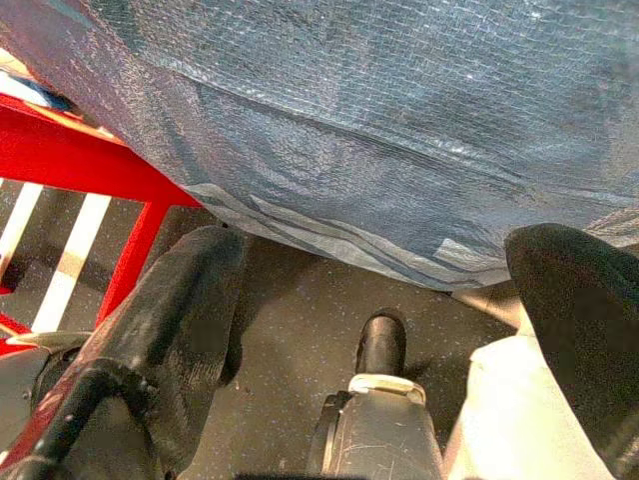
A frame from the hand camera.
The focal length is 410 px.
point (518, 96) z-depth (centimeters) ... 11.6
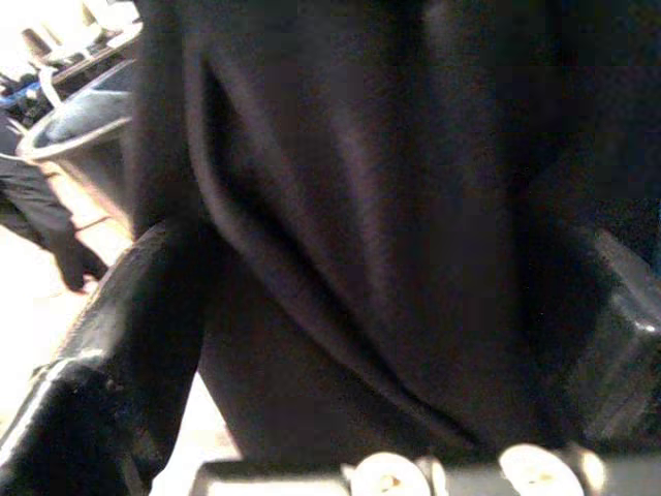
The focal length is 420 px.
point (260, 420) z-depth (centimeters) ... 10.9
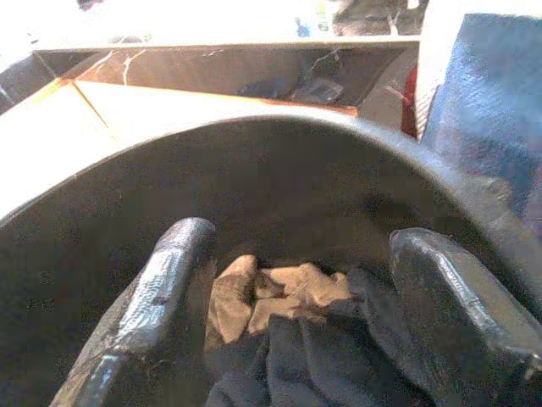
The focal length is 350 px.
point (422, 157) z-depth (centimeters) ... 12.8
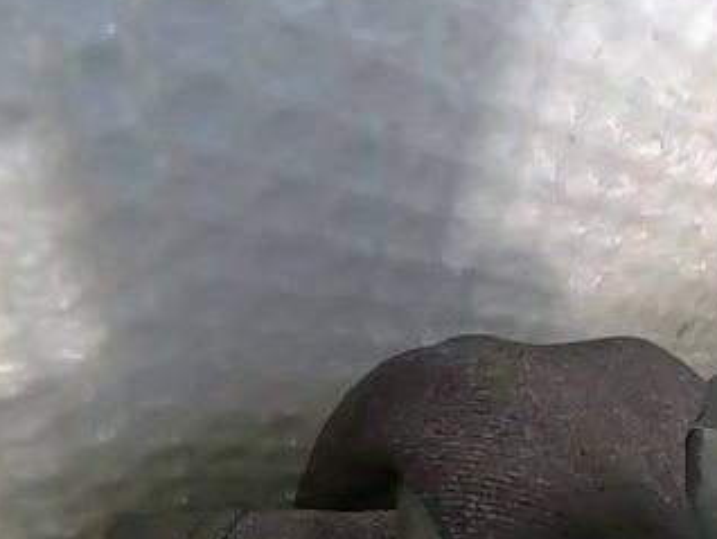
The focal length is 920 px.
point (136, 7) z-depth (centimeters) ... 8.1
